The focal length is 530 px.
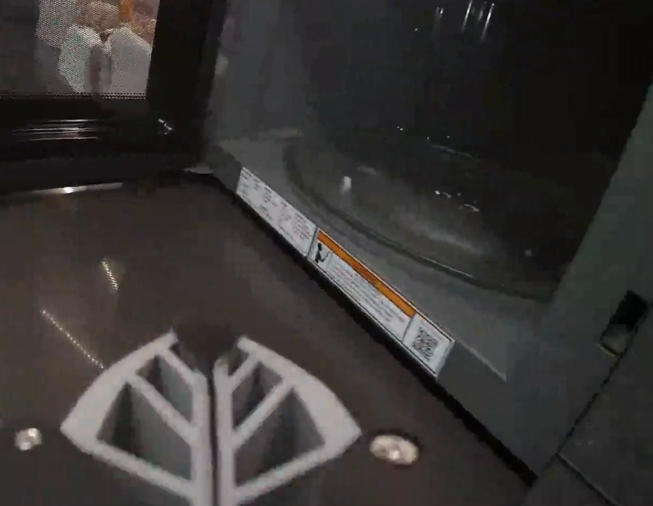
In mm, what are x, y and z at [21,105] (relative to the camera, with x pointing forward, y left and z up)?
(363, 238, 115)

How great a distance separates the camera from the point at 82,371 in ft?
0.855

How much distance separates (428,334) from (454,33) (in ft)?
1.462

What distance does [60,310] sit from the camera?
0.967 ft

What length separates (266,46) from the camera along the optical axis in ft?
1.600

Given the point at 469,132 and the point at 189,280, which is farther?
the point at 469,132

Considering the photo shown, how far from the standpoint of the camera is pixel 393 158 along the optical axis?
0.569 metres

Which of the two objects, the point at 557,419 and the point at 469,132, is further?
the point at 469,132

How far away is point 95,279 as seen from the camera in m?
0.330

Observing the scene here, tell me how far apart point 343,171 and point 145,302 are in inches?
9.37

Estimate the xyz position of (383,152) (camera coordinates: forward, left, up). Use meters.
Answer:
(0.580, -0.065, 0.108)

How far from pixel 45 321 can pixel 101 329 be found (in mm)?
33

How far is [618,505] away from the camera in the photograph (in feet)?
0.705

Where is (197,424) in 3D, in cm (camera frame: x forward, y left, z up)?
(8.6, 2.0, -2.9)

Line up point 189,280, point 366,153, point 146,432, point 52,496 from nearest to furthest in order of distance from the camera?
point 52,496, point 146,432, point 189,280, point 366,153

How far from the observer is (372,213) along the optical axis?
1.394 feet

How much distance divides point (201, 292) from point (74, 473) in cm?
29.6

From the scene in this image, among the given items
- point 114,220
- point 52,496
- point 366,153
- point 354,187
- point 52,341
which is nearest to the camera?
point 52,496

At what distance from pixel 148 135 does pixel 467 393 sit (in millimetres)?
335

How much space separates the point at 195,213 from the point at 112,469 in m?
0.399

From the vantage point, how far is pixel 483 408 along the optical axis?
0.306m

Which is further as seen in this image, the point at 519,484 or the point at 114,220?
the point at 114,220

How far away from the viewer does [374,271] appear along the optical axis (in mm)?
363
